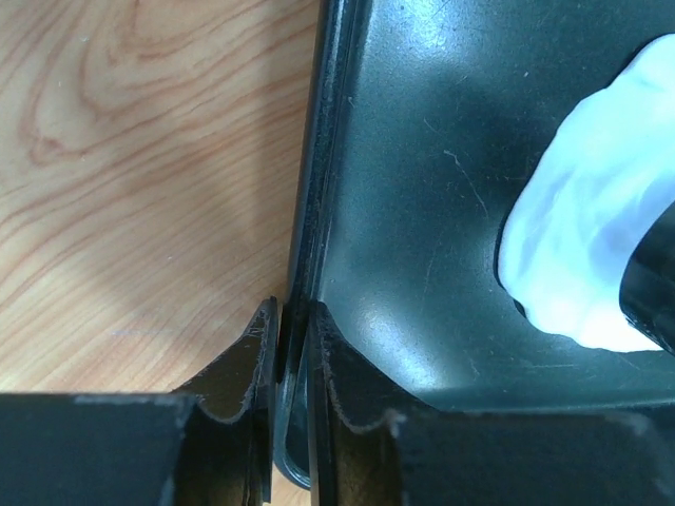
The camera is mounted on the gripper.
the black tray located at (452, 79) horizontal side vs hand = right
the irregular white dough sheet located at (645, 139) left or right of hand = right
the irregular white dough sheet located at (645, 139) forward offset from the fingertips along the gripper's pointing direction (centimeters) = 3.9
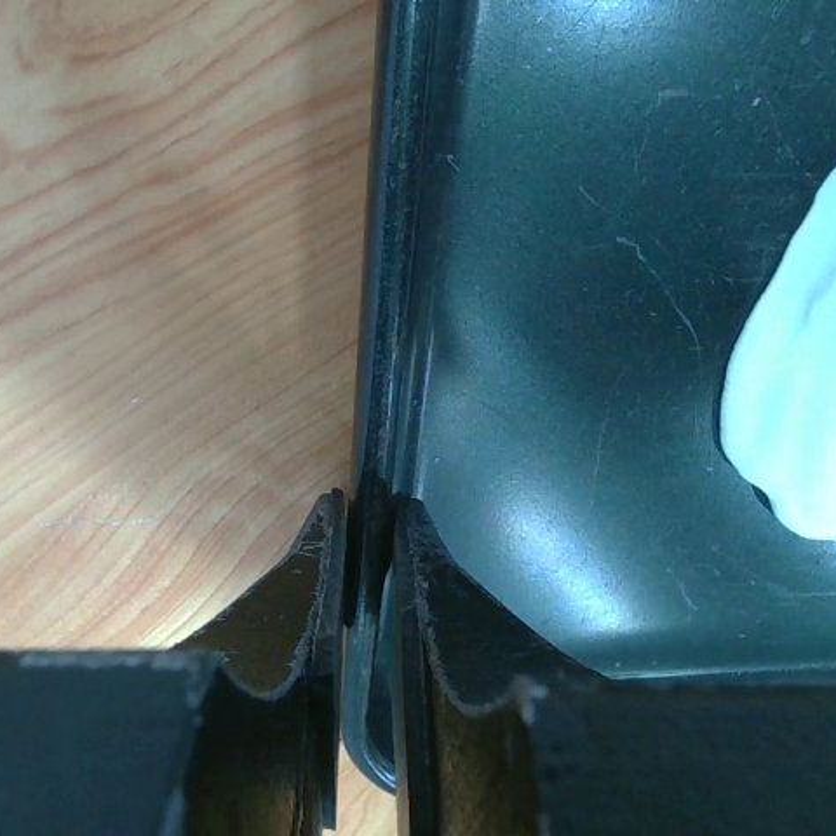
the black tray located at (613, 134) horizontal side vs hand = right
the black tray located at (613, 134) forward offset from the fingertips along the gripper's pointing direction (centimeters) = 3.6
